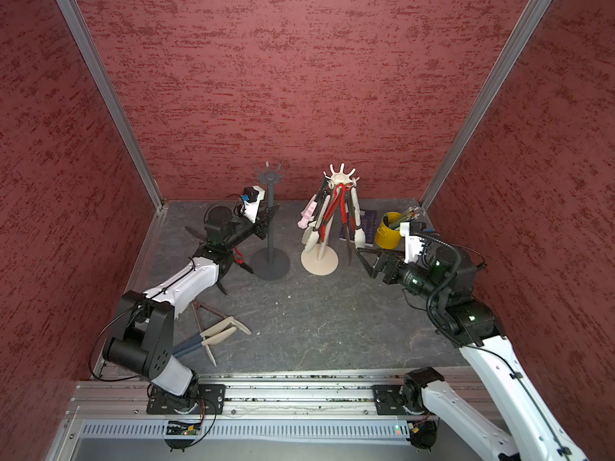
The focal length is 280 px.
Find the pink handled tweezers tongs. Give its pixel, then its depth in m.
(307, 213), 0.796 m
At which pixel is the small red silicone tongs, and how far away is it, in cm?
(341, 187), 70.3 cm
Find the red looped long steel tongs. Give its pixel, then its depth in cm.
(342, 187), 70.9 cm
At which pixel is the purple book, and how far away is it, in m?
(369, 217), 1.167 m
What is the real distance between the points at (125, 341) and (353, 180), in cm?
60.7
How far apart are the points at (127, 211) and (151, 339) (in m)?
0.717
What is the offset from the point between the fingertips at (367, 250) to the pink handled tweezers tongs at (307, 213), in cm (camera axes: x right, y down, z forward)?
-13.8, -9.9, 10.5
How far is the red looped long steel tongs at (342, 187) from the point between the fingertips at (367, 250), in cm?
16.9
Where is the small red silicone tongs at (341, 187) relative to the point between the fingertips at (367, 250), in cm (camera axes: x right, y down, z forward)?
-6.2, -15.7, 1.1
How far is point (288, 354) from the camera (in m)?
0.833
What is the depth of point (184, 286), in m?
0.533
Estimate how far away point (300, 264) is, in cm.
103.3
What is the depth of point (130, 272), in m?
1.056
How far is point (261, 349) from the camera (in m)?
0.846
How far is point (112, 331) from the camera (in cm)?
45.9
